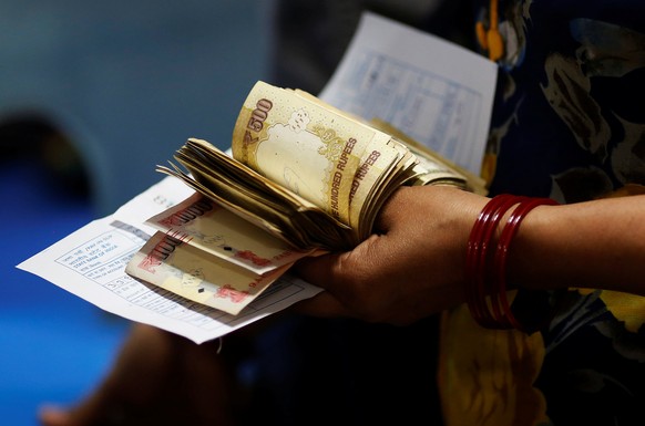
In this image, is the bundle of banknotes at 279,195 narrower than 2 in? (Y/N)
N.
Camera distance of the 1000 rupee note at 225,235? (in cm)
65.6 cm.
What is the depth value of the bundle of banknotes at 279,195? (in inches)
25.1 in.
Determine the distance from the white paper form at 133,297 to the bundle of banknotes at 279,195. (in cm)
9.0 cm.
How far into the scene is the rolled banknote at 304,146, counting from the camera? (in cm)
65.1 cm.
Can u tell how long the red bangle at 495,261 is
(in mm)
64 mm.
